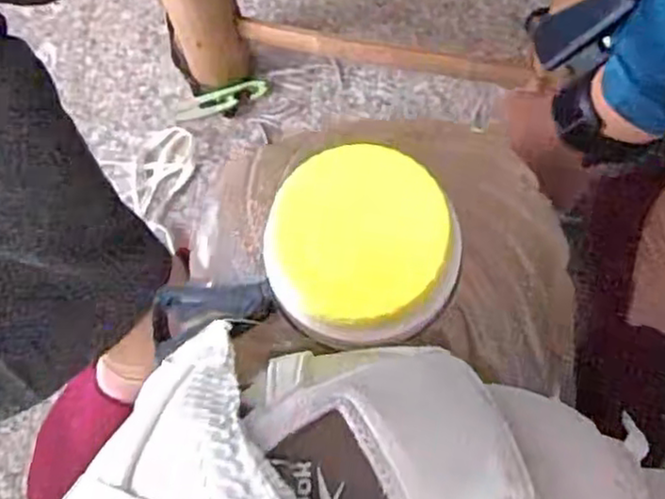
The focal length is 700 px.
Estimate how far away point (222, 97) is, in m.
0.71
